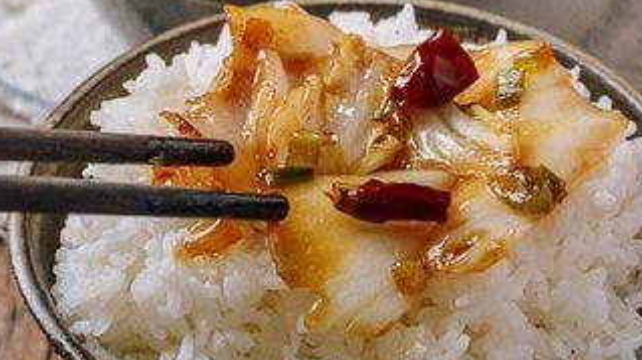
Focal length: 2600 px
**Question:** Give me the depth of the dried red chili pepper at (x=391, y=202).
**Answer:** Estimated at 52.9 cm.

**Question:** In the real world, how wide is the dried red chili pepper at (x=391, y=202)?
**Answer:** Around 0.8 cm, I'd say.

**Question:** The dried red chili pepper at (x=391, y=202) length?
**Answer:** I'd say 2.4 cm.

